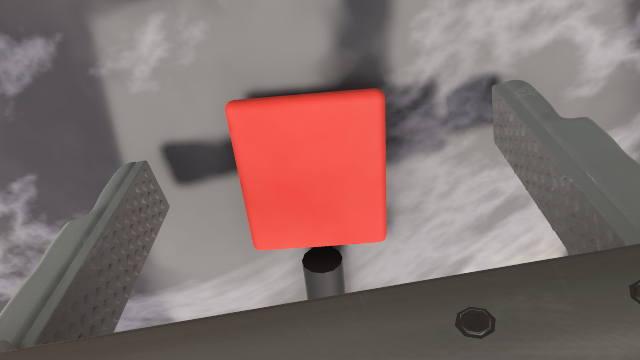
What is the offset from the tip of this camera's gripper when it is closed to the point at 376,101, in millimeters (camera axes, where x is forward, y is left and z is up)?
(-10, -18, 14)

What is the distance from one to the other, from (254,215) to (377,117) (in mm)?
56

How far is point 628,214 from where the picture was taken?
0.273 ft

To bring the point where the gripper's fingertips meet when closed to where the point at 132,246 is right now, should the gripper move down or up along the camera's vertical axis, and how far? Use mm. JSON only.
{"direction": "down", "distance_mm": 29}

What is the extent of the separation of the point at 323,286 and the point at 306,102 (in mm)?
75

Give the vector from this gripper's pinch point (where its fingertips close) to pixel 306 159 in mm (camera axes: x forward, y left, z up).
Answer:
(0, 4, -3)

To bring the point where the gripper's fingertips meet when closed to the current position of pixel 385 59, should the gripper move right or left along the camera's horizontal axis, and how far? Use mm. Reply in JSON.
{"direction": "right", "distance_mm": 21}

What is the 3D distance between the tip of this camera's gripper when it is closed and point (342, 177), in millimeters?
13

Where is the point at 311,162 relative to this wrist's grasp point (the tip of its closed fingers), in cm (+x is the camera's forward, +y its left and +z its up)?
(0.1, 0.2, -0.4)

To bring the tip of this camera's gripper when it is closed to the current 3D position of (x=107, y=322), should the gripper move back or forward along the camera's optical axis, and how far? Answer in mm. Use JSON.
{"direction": "back", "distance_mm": 37}

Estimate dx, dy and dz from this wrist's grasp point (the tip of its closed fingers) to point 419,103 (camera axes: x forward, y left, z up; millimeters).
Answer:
(5, -34, 16)

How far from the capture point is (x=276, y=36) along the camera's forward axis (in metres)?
0.145

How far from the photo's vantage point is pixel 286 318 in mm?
65

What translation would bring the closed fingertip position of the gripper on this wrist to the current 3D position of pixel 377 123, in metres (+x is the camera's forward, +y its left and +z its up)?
(-0.006, -0.018, 0.008)

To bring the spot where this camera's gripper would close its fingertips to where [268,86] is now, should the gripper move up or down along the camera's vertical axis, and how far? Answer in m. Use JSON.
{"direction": "up", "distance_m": 0.021}

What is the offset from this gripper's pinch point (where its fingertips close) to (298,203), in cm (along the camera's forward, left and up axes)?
(1.0, 0.7, -1.8)

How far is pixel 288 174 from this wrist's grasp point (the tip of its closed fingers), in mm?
13

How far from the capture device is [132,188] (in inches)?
5.56

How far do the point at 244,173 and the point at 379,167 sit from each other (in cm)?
4.5

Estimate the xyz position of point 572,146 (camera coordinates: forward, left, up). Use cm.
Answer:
(10.4, -5.6, 0.7)
